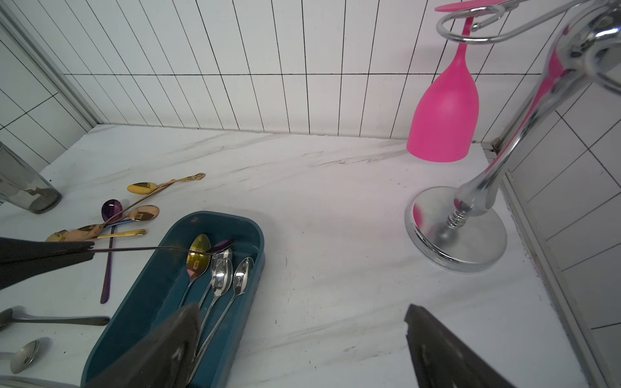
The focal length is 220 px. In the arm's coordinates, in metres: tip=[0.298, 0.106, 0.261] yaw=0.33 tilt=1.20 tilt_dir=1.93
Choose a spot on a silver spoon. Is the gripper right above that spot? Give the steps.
Silver spoon: pixel (244, 268)
Spot straight below the gripper: (318, 374)
Gap right in the image ~ -0.111 m
Gap up in the image ~ 0.123 m
Image right, in the arm's axes = (cos(yaw), sin(yaw)) = (cos(0.33), sin(0.33)) = (0.946, 0.324)
Image up, in the arm's axes = (-sin(yaw), cos(yaw)) = (-0.324, 0.946)
Move = gap right * image right + gap up * image up = -0.111 * (0.946, 0.324) + 0.123 * (-0.324, 0.946) = (-0.145, 0.080) m
Goal = tip + move = (0.298, 0.106) + (-0.145, 0.080) = (0.153, 0.186) m
Length of the move = sqrt((-0.145)**2 + 0.080**2) = 0.166 m
Lined up (within 0.02 m)? 0.166 >= 0.02, so no
